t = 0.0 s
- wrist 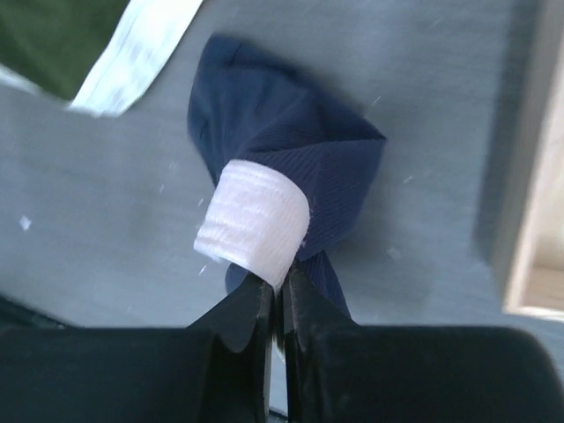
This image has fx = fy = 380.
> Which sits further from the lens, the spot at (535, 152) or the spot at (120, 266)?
spot at (120, 266)
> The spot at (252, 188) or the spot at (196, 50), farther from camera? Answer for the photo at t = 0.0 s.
spot at (196, 50)
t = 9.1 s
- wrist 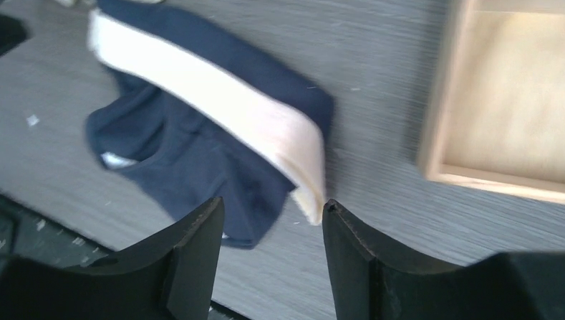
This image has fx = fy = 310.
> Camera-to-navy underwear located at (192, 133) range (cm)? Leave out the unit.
27.3
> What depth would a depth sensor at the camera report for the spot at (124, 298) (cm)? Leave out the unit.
5.2
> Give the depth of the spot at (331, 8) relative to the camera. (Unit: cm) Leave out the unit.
23.7
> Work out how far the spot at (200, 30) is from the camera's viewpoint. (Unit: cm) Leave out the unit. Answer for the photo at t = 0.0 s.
24.4
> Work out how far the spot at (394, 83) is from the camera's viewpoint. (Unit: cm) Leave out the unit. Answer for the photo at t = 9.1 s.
23.2
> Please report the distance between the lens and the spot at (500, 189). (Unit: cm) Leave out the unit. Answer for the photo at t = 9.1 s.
17.7
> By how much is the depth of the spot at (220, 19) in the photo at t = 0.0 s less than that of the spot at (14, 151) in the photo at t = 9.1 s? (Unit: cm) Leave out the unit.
10.9
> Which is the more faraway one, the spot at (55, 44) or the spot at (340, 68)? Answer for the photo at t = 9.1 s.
spot at (55, 44)
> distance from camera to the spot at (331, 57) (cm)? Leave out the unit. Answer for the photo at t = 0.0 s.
22.5
